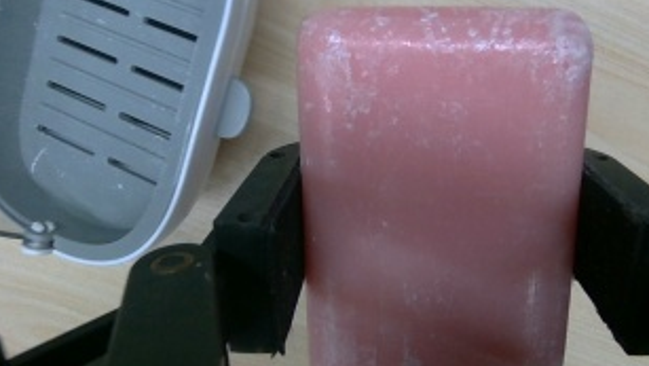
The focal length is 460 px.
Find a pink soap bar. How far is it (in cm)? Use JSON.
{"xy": [444, 202], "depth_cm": 7.8}
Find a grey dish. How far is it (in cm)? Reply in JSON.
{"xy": [106, 75], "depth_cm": 15.2}
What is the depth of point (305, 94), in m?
0.08
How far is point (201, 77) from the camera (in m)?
0.13
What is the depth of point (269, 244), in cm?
6.8
